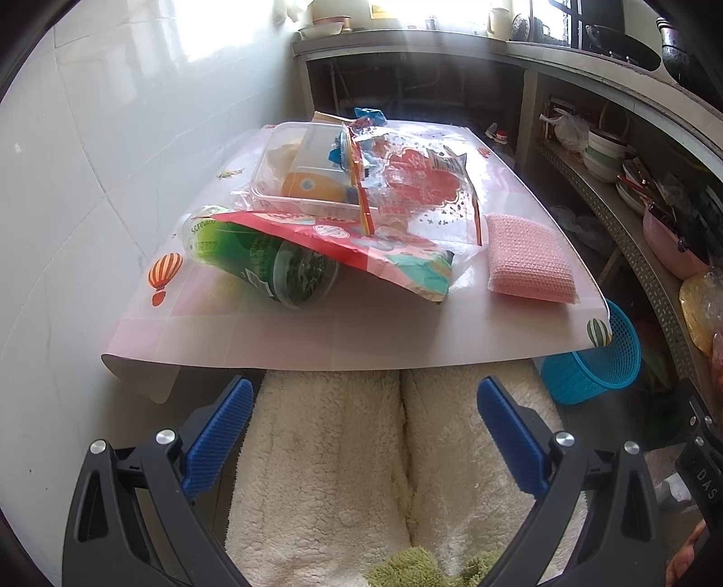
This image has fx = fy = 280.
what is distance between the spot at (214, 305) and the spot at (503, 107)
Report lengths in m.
Roughly 1.699 meters in a straight line.

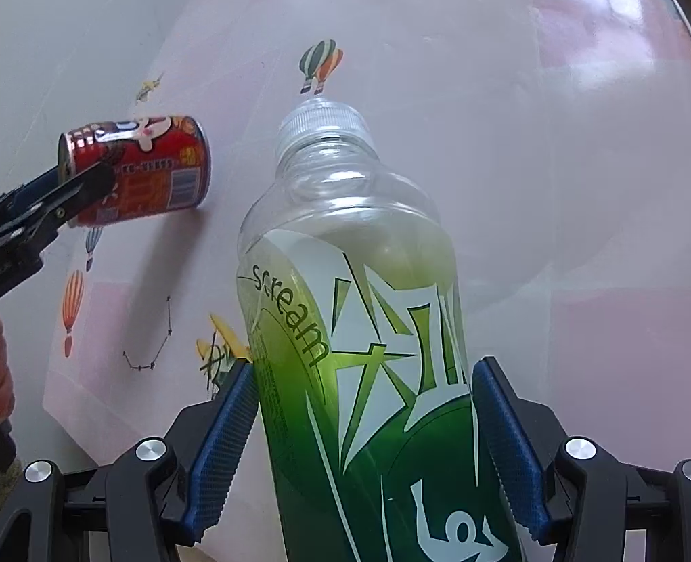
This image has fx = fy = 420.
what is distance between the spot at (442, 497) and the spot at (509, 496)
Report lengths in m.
Roughly 0.015 meters in a straight line.

